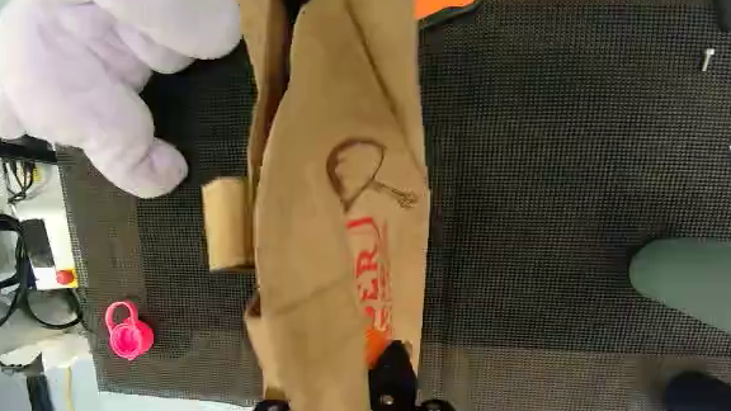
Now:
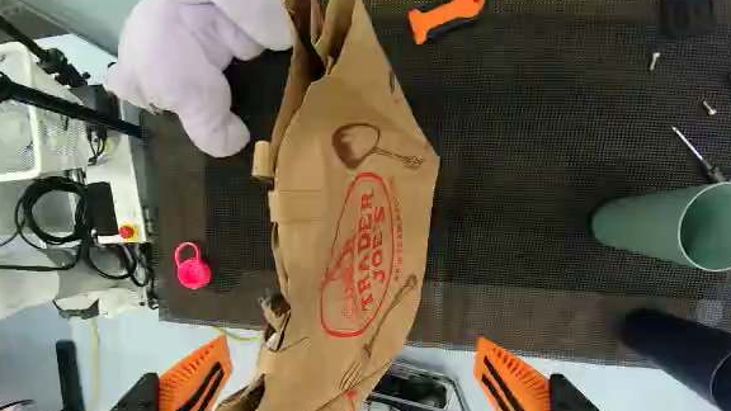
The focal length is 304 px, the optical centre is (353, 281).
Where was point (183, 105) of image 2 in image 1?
[83, 139]
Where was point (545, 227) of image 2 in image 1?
[568, 275]
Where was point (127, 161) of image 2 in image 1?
[59, 194]
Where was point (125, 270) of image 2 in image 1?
[73, 315]
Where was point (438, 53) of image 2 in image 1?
[427, 53]
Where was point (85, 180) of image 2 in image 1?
[18, 217]
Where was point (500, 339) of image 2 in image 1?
[514, 410]
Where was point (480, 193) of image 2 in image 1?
[485, 233]
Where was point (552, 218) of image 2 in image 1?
[578, 264]
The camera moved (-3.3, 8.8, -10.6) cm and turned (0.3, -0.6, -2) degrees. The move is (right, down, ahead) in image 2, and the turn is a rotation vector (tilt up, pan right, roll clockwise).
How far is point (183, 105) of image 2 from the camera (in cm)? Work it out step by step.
Same point in image 1: (83, 139)
Lens distortion: small
With the camera's turn undone = (83, 139) rotated by (-0.3, 0.6, 2) degrees = (94, 133)
Disparity in x = 94 - 183 = -89 px
Pixels from centre = 94 - 353 = -259 px
Depth = (focal length * move right - pixels from centre * move ahead) / disparity = (304 * (-3.3) - (-259) * (-10.6)) / (-89) = (-1003.2 - 2745.4) / (-89) = -3748.6 / (-89) = 42.1 cm
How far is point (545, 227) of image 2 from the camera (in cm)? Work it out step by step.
Same point in image 1: (568, 275)
Lens distortion: small
With the camera's turn undone = (568, 275) rotated by (-0.3, 0.6, 2) degrees = (573, 284)
Disparity in y = 284 - 227 = 57 px
Pixels from centre = 284 - 281 = 3 px
Depth = (focal length * move down - pixels from centre * move ahead) / disparity = (304 * 8.8 - 3 * (-10.6)) / 57 = (2675.2 - (-31.8)) / 57 = 2707 / 57 = 47.5 cm
